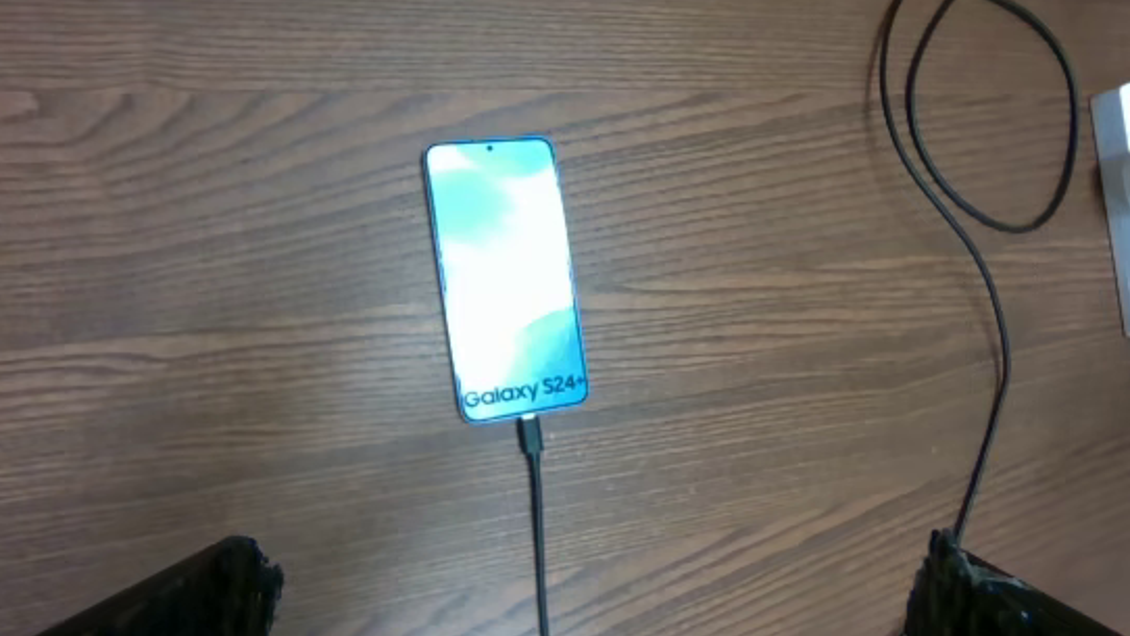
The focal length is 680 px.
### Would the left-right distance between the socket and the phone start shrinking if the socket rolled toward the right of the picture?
no

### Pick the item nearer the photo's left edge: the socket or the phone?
the phone

